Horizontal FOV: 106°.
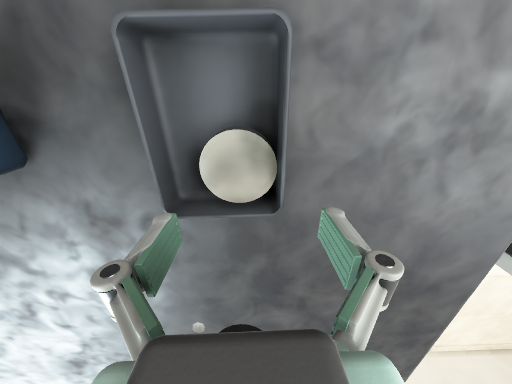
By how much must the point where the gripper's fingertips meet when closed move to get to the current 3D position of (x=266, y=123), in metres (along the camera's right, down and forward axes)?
(0.012, -0.072, 0.007)

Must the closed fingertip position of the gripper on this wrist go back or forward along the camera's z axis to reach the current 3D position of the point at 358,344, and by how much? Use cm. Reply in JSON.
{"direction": "back", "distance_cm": 7.0}

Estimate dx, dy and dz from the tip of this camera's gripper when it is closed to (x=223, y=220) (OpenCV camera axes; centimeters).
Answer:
(-2.7, 0.5, 4.9)

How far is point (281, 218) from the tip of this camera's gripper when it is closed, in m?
0.057

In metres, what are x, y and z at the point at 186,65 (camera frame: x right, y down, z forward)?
(-0.045, -0.081, 0.124)

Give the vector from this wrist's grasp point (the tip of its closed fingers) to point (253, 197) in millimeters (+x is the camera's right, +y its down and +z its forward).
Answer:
(2, -18, 16)

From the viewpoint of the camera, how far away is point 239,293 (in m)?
0.232

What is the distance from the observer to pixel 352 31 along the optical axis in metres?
0.120

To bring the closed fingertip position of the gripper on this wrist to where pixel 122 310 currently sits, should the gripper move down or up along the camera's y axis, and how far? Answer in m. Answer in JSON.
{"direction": "down", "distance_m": 0.025}

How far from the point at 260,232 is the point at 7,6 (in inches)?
8.78

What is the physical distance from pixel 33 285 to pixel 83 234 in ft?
0.363

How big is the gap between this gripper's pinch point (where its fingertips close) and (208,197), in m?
0.052

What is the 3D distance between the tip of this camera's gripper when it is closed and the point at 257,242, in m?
0.069

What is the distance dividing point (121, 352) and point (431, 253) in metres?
0.435

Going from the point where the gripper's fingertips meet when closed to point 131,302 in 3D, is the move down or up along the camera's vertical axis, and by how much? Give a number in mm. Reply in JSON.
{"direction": "down", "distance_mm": 19}

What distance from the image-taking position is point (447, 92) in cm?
13.7

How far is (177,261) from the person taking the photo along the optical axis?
20.6 cm

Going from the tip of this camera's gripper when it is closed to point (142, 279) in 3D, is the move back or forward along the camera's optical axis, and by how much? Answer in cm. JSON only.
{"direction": "back", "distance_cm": 4.1}

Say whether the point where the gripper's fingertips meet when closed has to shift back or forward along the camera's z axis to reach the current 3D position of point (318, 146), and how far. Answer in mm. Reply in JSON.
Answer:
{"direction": "forward", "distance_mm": 18}

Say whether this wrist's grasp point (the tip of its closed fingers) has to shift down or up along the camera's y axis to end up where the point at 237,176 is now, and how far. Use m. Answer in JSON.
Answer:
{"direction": "up", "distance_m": 0.034}
